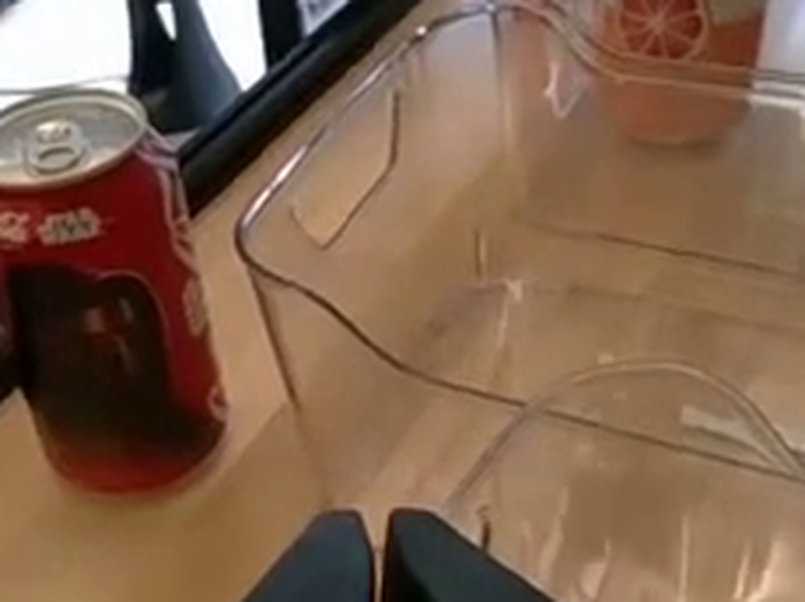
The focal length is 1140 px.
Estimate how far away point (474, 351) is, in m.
0.411
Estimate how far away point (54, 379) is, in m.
0.346
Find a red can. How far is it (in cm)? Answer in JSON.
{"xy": [75, 204], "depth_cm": 30.8}
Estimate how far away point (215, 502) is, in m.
0.373
